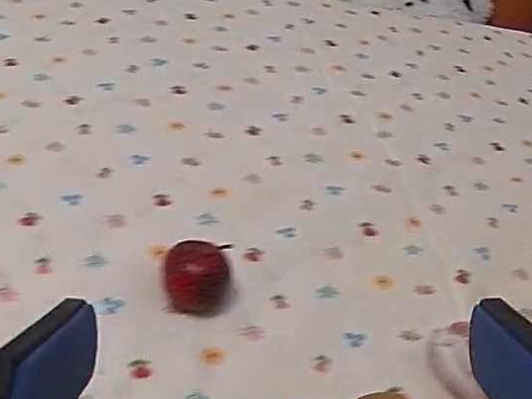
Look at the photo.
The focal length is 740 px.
estimated width of the red fruit at <192, 268> ... 2 cm
